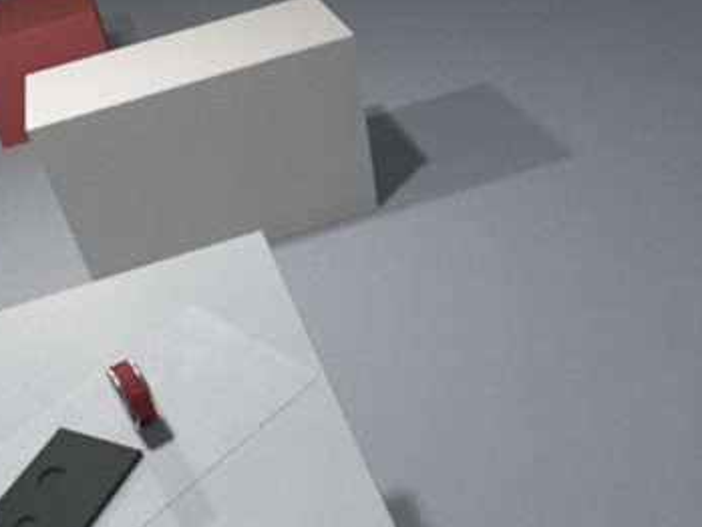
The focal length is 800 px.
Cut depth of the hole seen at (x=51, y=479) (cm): 0.4
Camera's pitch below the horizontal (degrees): 36
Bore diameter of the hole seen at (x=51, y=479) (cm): 3.5
